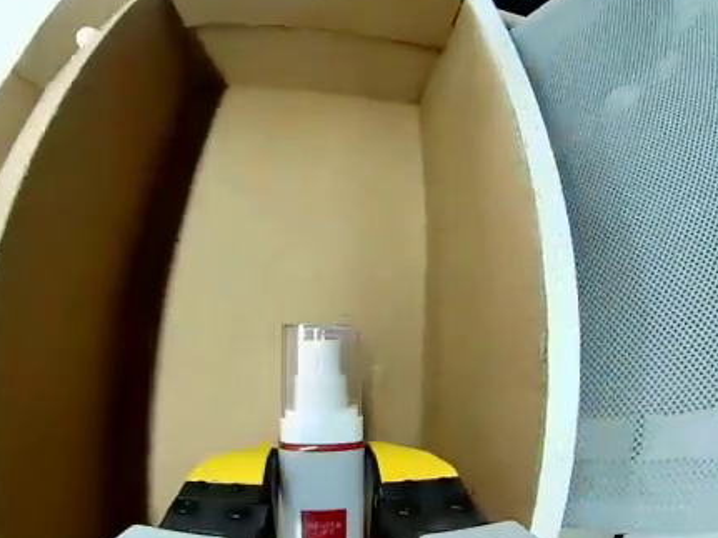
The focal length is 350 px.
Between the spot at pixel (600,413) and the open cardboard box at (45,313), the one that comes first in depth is the open cardboard box at (45,313).
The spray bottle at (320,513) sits 9.0 cm from the camera.
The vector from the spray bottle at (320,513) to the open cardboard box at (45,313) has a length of 11.1 cm.
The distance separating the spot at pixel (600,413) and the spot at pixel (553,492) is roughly 16.5 cm.
